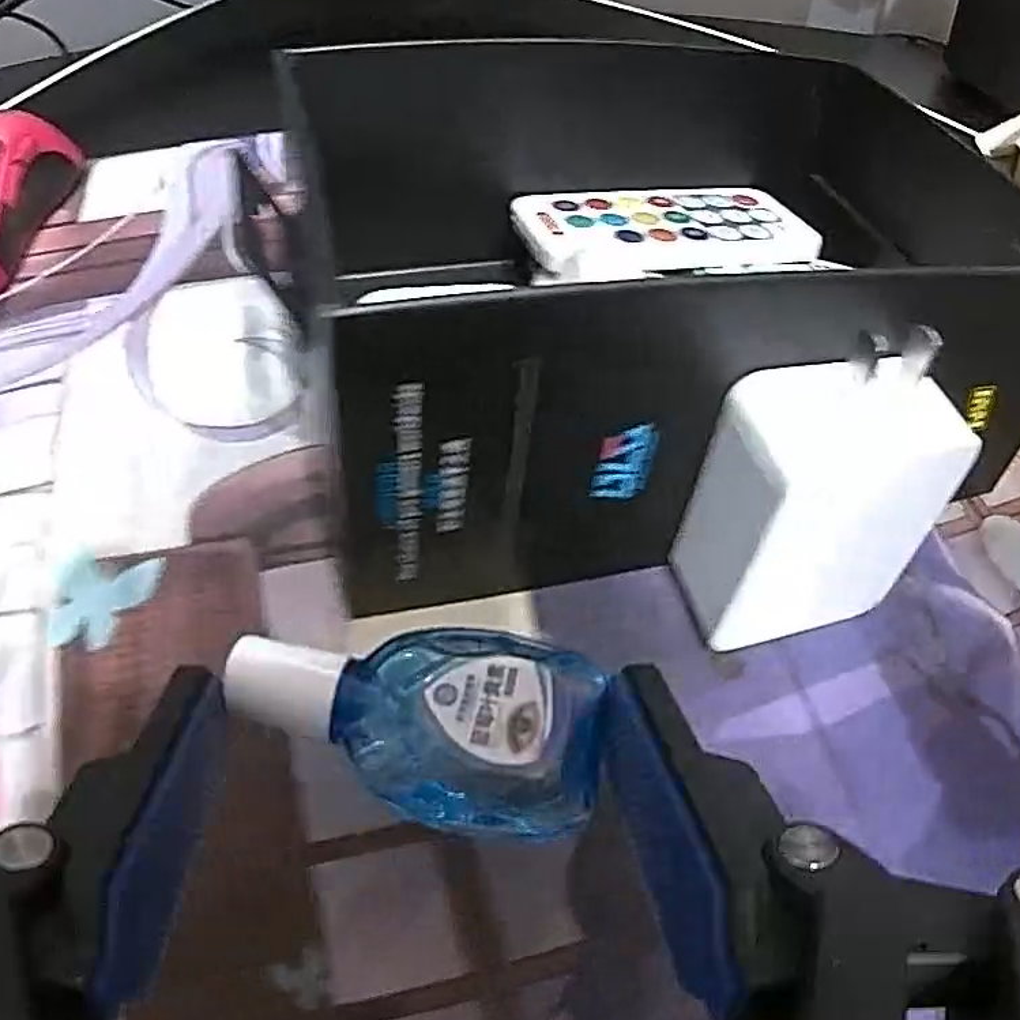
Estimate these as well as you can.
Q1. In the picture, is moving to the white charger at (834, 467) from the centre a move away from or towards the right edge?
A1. towards

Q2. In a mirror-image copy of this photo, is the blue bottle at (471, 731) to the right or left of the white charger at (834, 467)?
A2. right

